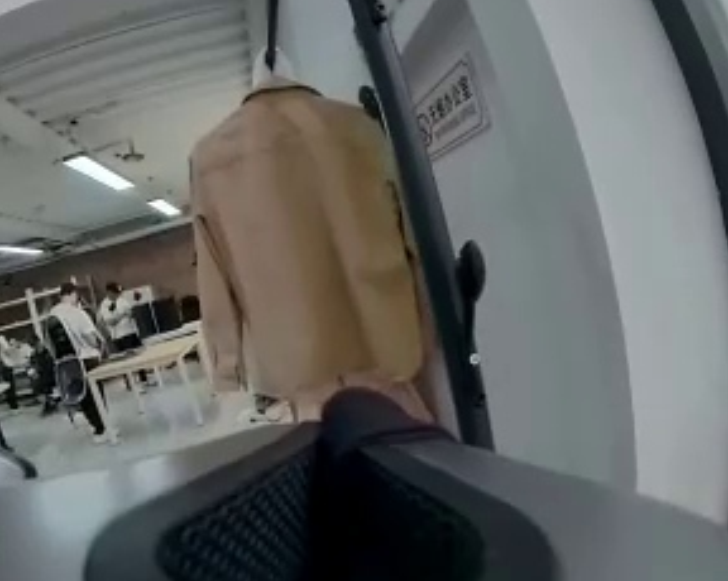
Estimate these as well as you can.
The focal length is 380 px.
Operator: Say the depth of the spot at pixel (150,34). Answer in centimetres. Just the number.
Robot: 190.2
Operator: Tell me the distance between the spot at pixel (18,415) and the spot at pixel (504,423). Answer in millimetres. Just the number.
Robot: 6596
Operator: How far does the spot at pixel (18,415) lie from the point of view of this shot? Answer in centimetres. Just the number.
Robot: 435.0
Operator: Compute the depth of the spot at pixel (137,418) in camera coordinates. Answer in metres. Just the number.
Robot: 3.985
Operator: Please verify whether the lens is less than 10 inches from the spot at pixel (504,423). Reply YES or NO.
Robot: NO
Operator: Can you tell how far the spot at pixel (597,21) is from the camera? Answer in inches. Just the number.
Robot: 13.9
